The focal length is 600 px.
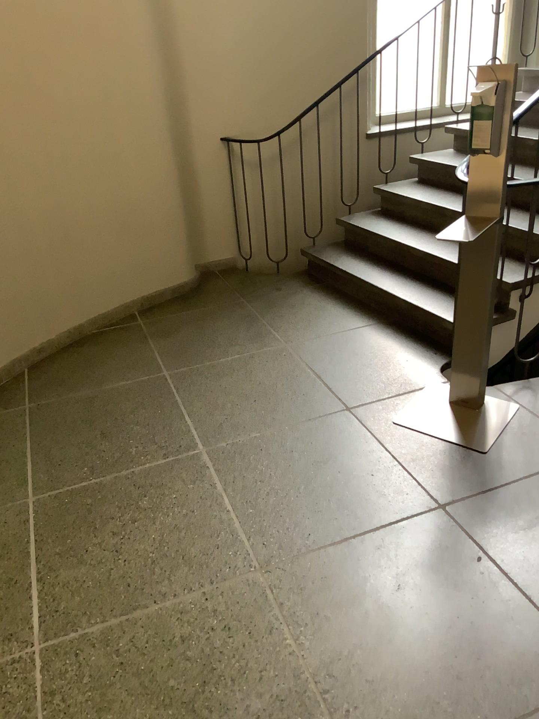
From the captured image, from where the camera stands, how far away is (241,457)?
2406 millimetres

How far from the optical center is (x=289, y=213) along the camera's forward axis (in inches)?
172

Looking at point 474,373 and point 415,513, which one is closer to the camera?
point 415,513

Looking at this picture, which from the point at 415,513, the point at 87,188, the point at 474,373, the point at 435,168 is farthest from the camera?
the point at 435,168

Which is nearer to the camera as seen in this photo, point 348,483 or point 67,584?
point 67,584

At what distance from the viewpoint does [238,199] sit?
430 centimetres

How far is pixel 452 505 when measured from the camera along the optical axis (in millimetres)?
2074

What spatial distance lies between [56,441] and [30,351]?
86 cm

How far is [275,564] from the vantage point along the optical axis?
189cm

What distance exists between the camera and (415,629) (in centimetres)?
165

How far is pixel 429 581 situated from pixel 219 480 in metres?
0.86

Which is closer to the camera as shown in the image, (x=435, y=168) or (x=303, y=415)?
(x=303, y=415)

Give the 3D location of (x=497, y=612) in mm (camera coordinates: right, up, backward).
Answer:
(645, -735, -1682)

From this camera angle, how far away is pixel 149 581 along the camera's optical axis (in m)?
1.87

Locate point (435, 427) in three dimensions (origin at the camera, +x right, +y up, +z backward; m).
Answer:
(0.70, -0.31, -2.49)

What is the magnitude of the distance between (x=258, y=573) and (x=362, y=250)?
2.82 meters

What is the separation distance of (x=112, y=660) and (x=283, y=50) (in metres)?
3.76

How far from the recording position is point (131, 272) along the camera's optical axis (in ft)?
12.4

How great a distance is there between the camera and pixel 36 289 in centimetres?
322

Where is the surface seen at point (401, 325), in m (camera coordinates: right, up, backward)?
(0.76, 0.15, -3.39)

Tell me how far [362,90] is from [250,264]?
1.52m

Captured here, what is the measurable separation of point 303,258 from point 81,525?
113 inches

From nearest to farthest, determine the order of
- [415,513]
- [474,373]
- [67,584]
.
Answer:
[67,584], [415,513], [474,373]
